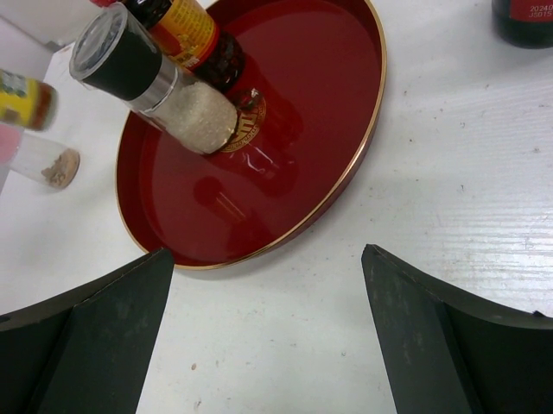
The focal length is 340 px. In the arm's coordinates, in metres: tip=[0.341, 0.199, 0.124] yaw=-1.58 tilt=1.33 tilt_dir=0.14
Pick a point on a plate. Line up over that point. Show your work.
Plate: at (219, 209)
Spot straight below the gripper: (349, 290)
Error right in the picture ≈ -0.110 m
Error up in the picture ≈ 0.082 m
Picture right, in the arm's axes = (cos(yaw), sin(yaw)) = (cos(-1.58), sin(-1.58)) = (-0.009, -1.000)
Picture up, in the arm's axes = (-sin(yaw), cos(yaw)) = (1.000, -0.009)
Move = error right × picture right + error up × picture up = -0.110 × (-0.009, -1.000) + 0.082 × (1.000, -0.009) = (0.083, 0.109) m
Target = tip + move = (0.341, 0.199) + (0.083, 0.109) = (0.424, 0.308) m
Distance to move = √(0.083² + 0.109²) = 0.137 m
Lined up to begin with (within 0.02 m)? 0.137 ≥ 0.02, so no
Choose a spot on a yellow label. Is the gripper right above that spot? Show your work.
Yellow label: at (185, 34)
Spot straight below the gripper: (349, 290)
Error right in the picture ≈ -0.094 m
Error up in the picture ≈ 0.216 m
Picture right, in the arm's axes = (cos(yaw), sin(yaw)) = (cos(-1.58), sin(-1.58)) = (-0.009, -1.000)
Picture up, in the arm's axes = (-sin(yaw), cos(yaw)) = (1.000, -0.009)
Move = error right × picture right + error up × picture up = -0.094 × (-0.009, -1.000) + 0.216 × (1.000, -0.009) = (0.217, 0.092) m
Target = tip + move = (0.341, 0.199) + (0.217, 0.092) = (0.558, 0.291) m
Distance to move = √(0.217² + 0.092²) = 0.236 m
Lined up (within 0.02 m)? 0.236 ≥ 0.02, so no
